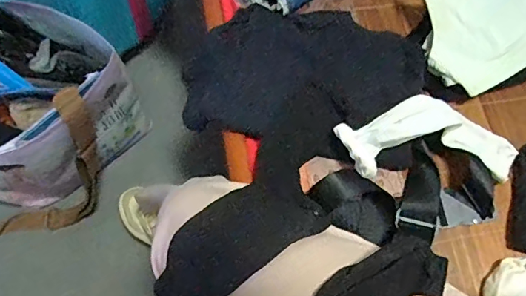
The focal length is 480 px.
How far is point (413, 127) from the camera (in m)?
0.509
